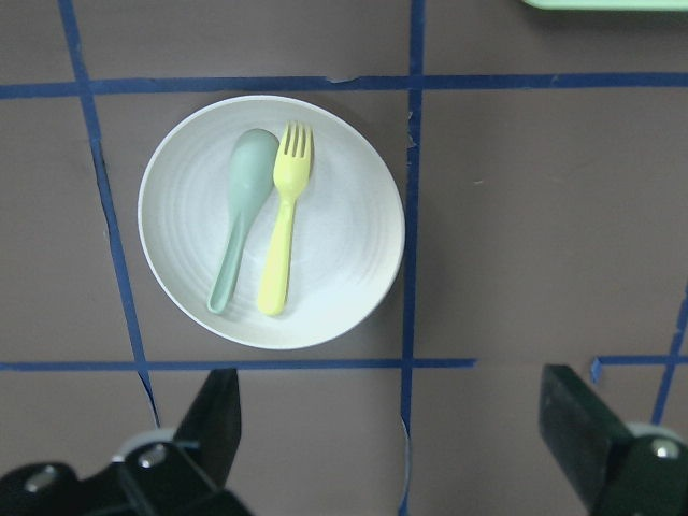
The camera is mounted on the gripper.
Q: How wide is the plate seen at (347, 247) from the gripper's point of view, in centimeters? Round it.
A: I'd say 20 centimeters.
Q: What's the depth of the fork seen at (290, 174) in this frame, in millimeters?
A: 365 millimeters or so.
